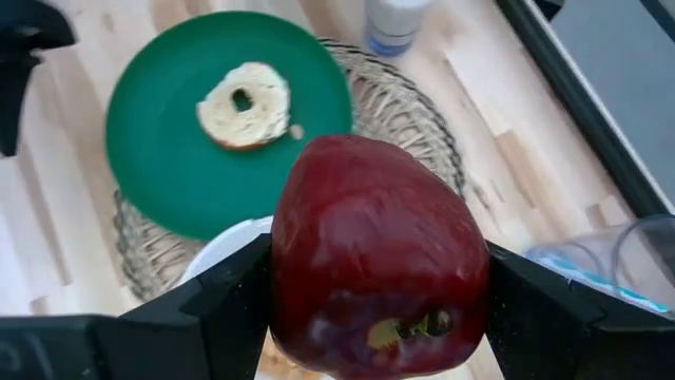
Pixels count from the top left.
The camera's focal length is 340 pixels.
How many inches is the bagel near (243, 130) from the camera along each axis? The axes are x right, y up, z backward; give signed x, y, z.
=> (-4.0, 2.5, -13.7)
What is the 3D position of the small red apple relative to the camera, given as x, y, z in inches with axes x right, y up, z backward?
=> (0.3, -0.6, -2.8)
